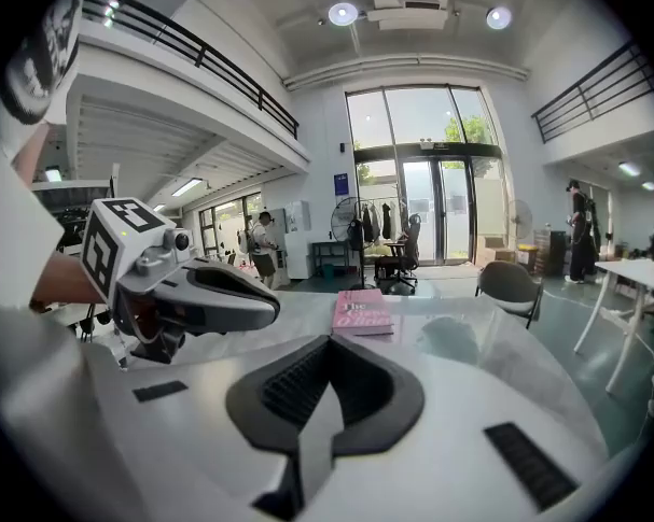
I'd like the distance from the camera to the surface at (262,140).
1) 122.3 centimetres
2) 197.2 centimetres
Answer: 2) 197.2 centimetres
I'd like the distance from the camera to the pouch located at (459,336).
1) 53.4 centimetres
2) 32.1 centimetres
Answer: 2) 32.1 centimetres
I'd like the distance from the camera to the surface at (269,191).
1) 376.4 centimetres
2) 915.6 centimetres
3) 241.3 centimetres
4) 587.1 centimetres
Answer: 1) 376.4 centimetres
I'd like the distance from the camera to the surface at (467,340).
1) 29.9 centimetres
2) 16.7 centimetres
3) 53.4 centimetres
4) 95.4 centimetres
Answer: 1) 29.9 centimetres
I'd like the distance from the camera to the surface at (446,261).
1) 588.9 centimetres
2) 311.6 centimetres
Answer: 2) 311.6 centimetres
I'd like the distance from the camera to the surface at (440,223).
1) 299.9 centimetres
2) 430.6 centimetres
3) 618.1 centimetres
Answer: 1) 299.9 centimetres
